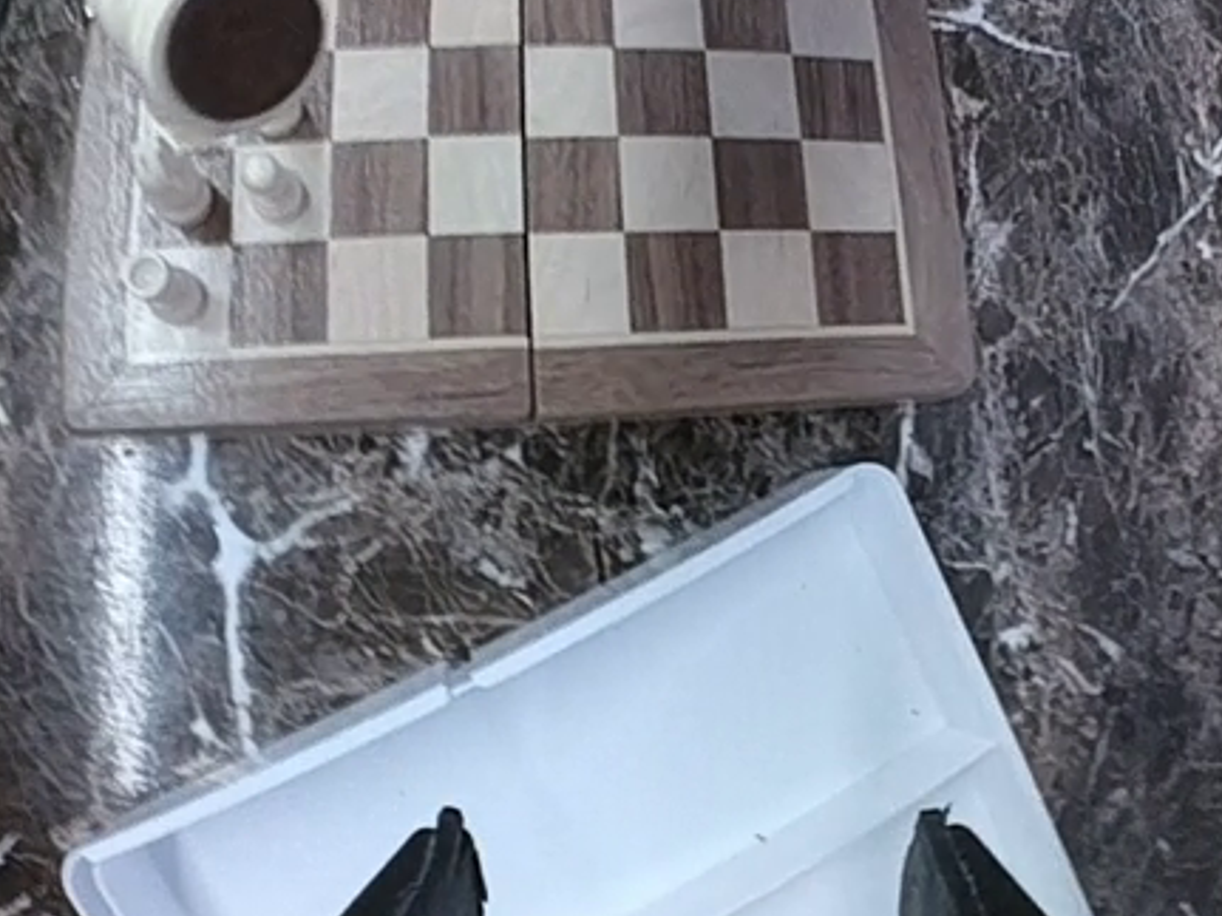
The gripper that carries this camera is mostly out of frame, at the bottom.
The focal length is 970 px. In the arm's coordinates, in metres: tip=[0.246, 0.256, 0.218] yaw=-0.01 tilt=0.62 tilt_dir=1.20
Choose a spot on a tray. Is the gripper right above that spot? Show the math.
Tray: at (741, 693)
Going straight down, the gripper lands at: (542, 656)
Error right in the image ≈ 0.067 m
Error up in the image ≈ -0.020 m
Image right, in the arm's axes = (cos(yaw), sin(yaw)) = (cos(-0.01), sin(-0.01)) = (1.000, -0.010)
Image up, in the arm's axes = (-sin(yaw), cos(yaw)) = (0.010, 1.000)
Move = error right * image right + error up * image up = 0.067 * (1.000, -0.010) + (-0.020) * (0.010, 1.000) = (0.067, -0.021) m
Goal = tip + move = (0.246, 0.256) + (0.067, -0.021) = (0.313, 0.235) m
Distance to move = sqrt(0.067^2 + (-0.021)^2) = 0.070 m
Lined up (within 0.02 m)? 0.070 >= 0.02, so no
